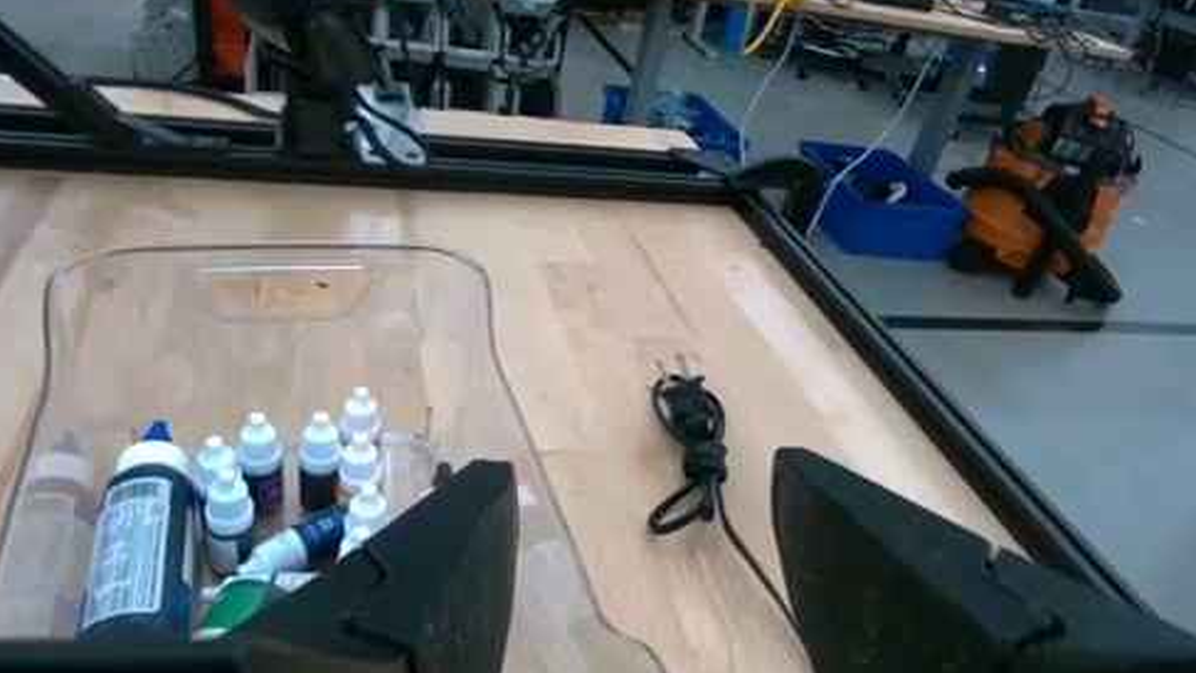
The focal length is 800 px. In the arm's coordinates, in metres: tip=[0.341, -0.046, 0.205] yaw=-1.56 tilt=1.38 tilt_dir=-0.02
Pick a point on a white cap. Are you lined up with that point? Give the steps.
White cap: at (361, 410)
Going straight down, the gripper lands: below the image
Offset right in the image ≈ -0.081 m
Offset up in the image ≈ 0.203 m
Image right, in the arm's axes = (cos(yaw), sin(yaw)) = (cos(-1.56), sin(-1.56)) = (0.011, -1.000)
Image up, in the arm's axes = (-sin(yaw), cos(yaw)) = (1.000, 0.011)
Move = offset right × image right + offset up × image up = -0.081 × (0.011, -1.000) + 0.203 × (1.000, 0.011) = (0.202, 0.083) m
New position = tip + move = (0.341, -0.046) + (0.202, 0.083) = (0.543, 0.037) m
Distance to move = √(0.202² + 0.083²) = 0.218 m
Lined up (within 0.02 m)? 0.218 ≥ 0.02, so no
